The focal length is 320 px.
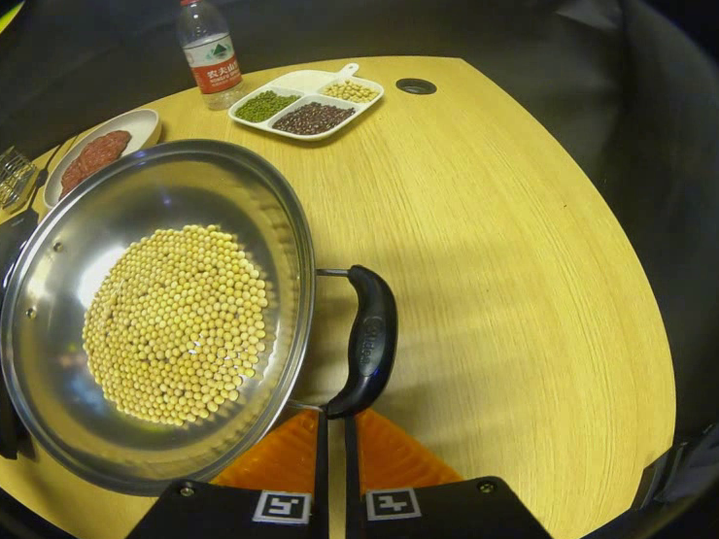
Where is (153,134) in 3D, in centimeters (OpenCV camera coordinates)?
(-25.5, -20.0, 29.4)

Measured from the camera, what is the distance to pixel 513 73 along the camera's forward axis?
437 millimetres

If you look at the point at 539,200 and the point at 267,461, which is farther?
the point at 539,200

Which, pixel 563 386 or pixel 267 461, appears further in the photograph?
pixel 563 386

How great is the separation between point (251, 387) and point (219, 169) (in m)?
0.17

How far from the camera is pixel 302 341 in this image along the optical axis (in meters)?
0.13

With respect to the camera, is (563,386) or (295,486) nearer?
(295,486)

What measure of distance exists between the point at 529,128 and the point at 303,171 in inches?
11.27

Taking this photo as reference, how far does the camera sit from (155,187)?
0.21 meters

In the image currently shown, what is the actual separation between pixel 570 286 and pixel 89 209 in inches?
16.27

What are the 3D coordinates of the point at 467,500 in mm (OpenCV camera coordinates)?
(31, 68, 56)

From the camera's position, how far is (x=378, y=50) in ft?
1.37

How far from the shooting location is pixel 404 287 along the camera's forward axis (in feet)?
0.69

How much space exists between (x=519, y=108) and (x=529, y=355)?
371mm

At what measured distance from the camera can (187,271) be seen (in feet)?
0.69

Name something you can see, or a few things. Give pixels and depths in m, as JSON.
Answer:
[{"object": "pot", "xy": [157, 311], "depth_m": 0.194}, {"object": "wooden table", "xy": [512, 243], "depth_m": 0.227}]

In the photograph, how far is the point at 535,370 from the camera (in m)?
0.18

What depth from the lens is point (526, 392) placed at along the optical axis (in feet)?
0.56
